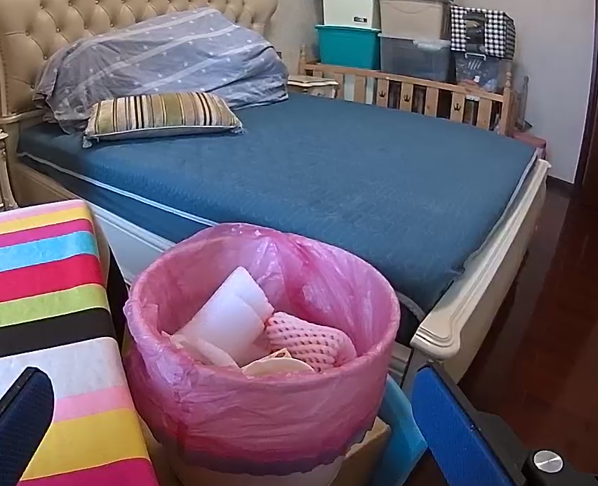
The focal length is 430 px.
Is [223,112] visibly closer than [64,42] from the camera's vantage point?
Yes

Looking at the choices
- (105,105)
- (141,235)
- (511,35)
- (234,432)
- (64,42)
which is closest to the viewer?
(234,432)

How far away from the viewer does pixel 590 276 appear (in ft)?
6.73

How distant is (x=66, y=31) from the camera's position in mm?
1780

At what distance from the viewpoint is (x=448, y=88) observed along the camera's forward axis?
291.3 centimetres

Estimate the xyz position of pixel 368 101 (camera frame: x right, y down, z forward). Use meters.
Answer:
(0.582, -1.138, 3.369)

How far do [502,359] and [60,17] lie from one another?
98.63 inches

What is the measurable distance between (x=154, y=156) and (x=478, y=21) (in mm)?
2547

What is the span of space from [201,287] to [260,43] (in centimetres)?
203.9

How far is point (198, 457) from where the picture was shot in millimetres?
304

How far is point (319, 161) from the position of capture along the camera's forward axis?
1272 mm

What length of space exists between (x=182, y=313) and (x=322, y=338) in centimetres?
14.9

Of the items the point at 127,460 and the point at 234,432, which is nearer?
the point at 127,460

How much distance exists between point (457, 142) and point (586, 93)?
2.35 m

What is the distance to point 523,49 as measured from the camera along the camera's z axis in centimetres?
315.4

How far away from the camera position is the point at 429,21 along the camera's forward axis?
281.0 centimetres

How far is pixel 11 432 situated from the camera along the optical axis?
76 millimetres

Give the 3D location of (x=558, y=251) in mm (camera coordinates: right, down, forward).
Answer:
(1585, 39, 2294)

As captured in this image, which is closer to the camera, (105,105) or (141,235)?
(141,235)

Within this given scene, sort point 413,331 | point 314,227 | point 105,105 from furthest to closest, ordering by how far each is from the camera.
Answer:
point 105,105 → point 314,227 → point 413,331

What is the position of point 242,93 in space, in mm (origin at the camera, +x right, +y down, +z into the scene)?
(-269, -752, 2084)

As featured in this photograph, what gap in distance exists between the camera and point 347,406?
0.30 metres

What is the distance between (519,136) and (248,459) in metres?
3.38
